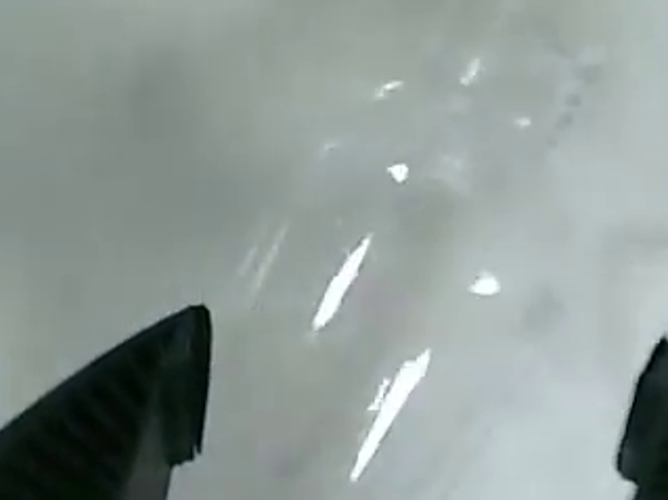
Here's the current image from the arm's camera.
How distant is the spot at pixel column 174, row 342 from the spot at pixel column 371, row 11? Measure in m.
0.055 meters.

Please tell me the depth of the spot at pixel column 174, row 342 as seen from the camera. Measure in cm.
12.7 centimeters.

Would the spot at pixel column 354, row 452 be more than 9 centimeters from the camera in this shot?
Yep.

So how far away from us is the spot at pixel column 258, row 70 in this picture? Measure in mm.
140 millimeters.

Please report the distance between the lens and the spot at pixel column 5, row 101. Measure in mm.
141 millimeters.

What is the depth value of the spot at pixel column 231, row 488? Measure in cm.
17.3 centimeters.

